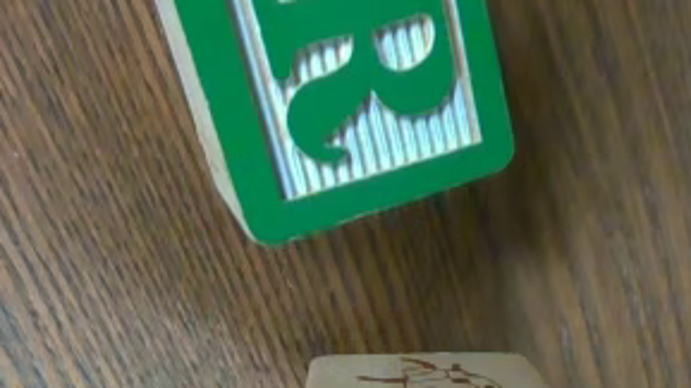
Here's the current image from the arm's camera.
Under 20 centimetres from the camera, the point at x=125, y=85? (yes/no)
yes
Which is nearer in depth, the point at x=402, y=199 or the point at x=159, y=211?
the point at x=402, y=199
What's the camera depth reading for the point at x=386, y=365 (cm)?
approximately 10 centimetres
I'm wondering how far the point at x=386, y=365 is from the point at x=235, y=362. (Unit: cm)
approximately 2 centimetres
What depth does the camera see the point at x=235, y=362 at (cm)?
approximately 11 centimetres
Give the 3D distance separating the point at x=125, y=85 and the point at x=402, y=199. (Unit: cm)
approximately 4 centimetres
